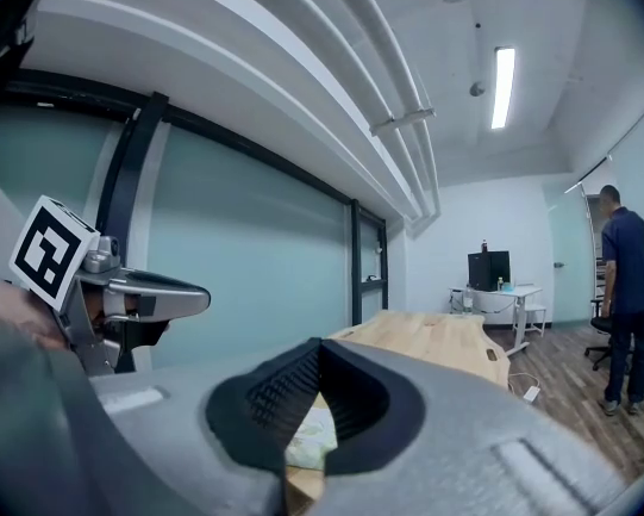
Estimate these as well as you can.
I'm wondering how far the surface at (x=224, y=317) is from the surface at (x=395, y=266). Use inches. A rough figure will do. Around 84 inches.
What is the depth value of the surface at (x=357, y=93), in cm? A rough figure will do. Around 73 centimetres.
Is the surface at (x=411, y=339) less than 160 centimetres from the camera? Yep.
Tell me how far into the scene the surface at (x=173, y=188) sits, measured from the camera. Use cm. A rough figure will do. Around 60 centimetres.
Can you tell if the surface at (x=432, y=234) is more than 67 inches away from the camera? Yep.
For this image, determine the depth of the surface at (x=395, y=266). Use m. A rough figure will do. Around 2.32 metres.
